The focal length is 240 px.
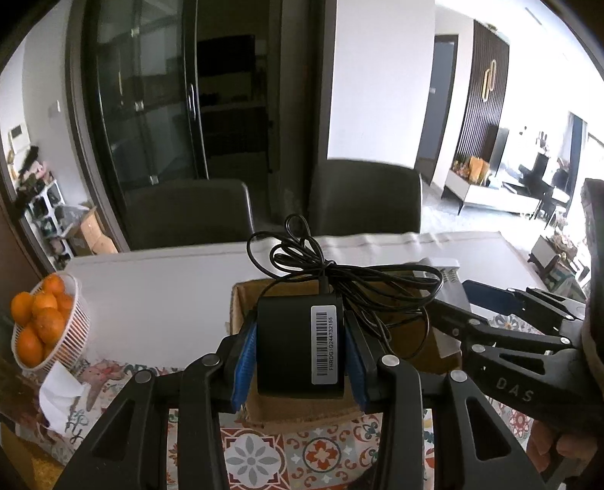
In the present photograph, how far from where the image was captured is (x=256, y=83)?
7.489ft

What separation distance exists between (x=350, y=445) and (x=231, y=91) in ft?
10.259

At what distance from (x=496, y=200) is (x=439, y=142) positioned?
99.7 centimetres

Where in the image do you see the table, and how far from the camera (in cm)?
(157, 288), 41.5 cm

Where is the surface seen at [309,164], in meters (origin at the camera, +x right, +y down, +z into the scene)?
(0.051, -0.533, 1.494)

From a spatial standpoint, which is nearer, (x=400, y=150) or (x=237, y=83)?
(x=400, y=150)

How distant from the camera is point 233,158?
112.97 inches

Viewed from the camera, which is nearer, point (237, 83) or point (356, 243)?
point (356, 243)

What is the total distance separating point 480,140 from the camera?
1.982 m

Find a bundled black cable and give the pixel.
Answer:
(341,273)

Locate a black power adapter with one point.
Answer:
(291,349)

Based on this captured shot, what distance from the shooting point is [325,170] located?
67.0 centimetres

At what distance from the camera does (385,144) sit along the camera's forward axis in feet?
4.134

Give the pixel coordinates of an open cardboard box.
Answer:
(412, 338)

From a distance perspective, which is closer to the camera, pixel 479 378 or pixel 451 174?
pixel 479 378

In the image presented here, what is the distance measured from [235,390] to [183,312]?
376 mm

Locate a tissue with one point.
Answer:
(60, 395)

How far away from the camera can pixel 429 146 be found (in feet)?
9.892

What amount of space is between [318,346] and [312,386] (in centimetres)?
1.9

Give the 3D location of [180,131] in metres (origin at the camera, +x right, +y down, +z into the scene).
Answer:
(-0.696, -0.669, 1.113)

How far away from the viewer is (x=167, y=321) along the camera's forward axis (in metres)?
0.360

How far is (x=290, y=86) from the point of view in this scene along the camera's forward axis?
1.151 m
